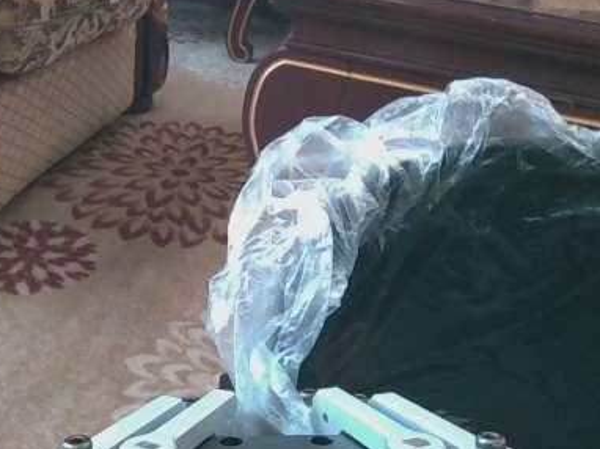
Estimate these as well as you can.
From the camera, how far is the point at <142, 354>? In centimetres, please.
86.9 cm

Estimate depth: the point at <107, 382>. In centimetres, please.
81.2 cm

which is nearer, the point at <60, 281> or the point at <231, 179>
the point at <60, 281>

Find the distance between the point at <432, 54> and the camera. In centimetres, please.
72.8 cm

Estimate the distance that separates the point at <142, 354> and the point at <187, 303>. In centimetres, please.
14.0 cm

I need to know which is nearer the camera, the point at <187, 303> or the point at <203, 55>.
the point at <187, 303>

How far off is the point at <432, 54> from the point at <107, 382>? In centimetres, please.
58.4 cm

